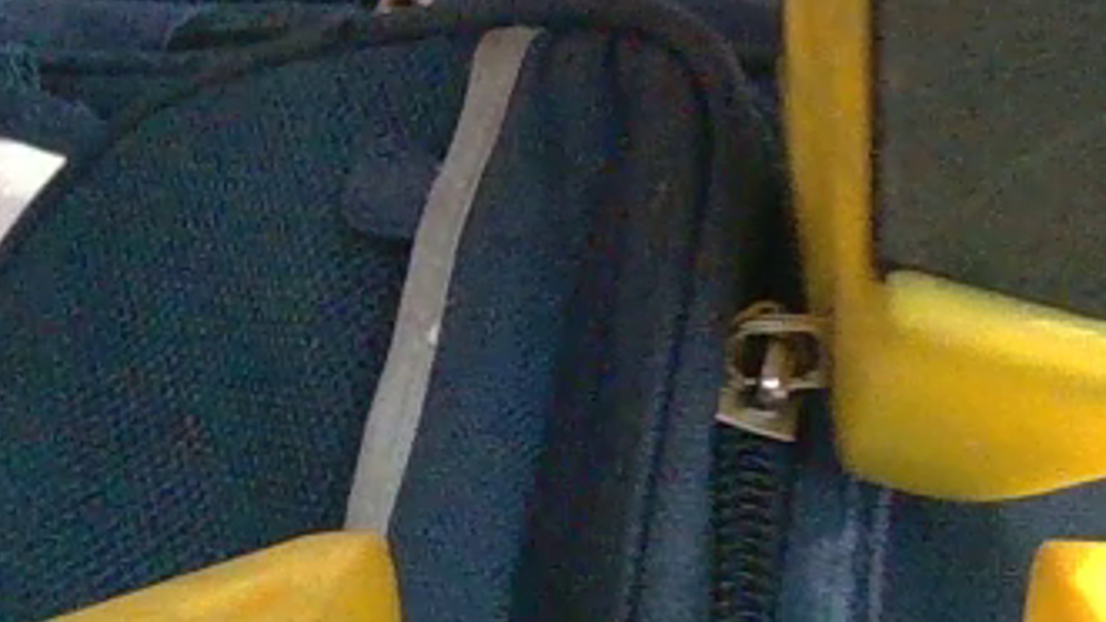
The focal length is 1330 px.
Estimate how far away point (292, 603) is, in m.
0.078
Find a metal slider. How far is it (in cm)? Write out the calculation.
Location: (770, 372)
Endpoints: (762, 437), (788, 309)
Size in the image = √((788 - 762)² + (437 - 309)²) = 131 px
Real size ≈ 1.3 cm
Depth = focal length × real size / size in the image = 1330 × 1.3 / 131 = 13.2 cm
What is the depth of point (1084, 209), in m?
0.092
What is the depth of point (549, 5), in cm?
17.3
